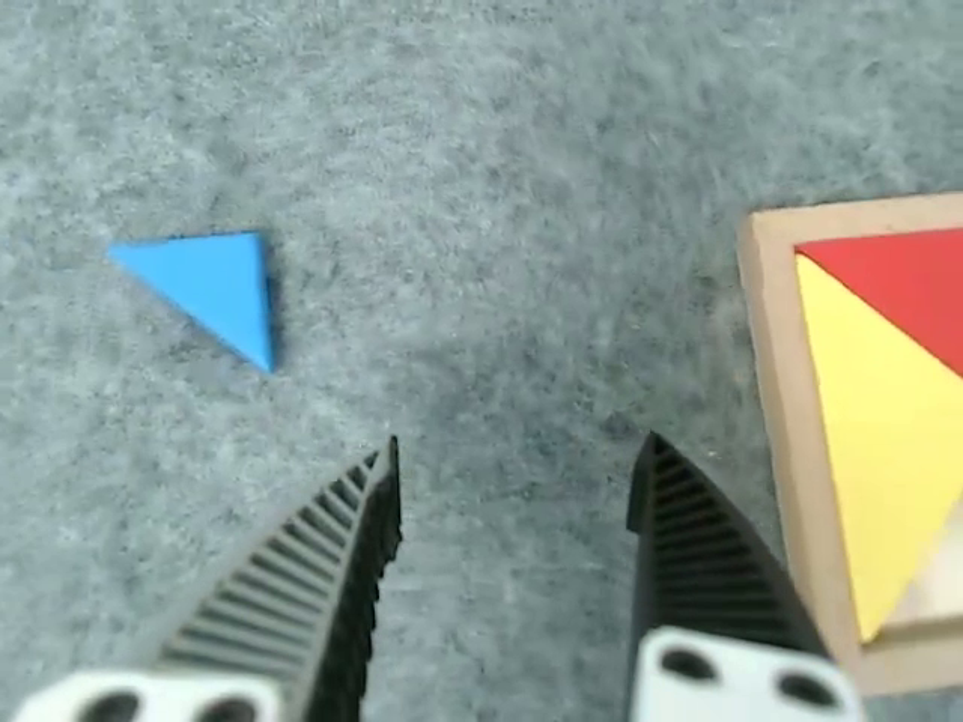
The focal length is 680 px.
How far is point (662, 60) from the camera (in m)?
0.169
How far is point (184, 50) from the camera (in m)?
0.166
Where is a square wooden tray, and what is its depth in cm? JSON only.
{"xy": [768, 378], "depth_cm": 15.9}
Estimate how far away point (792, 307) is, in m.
0.159
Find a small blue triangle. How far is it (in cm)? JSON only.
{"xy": [212, 288], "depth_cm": 15.3}
